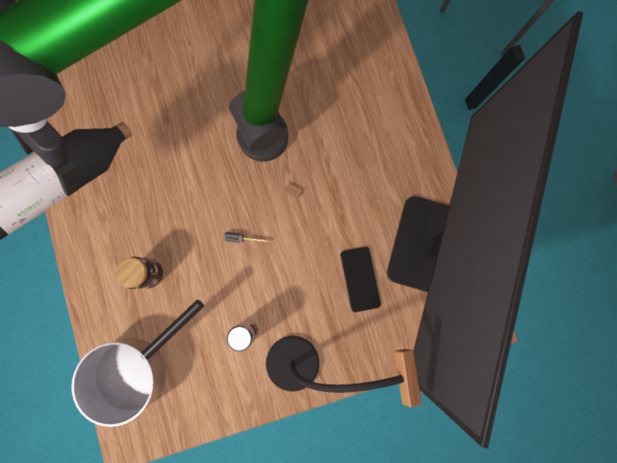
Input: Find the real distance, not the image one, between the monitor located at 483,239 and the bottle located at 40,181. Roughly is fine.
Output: They're about 74 cm apart.
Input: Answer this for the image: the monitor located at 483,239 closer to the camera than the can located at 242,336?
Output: yes
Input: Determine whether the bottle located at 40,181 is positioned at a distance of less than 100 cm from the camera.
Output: yes
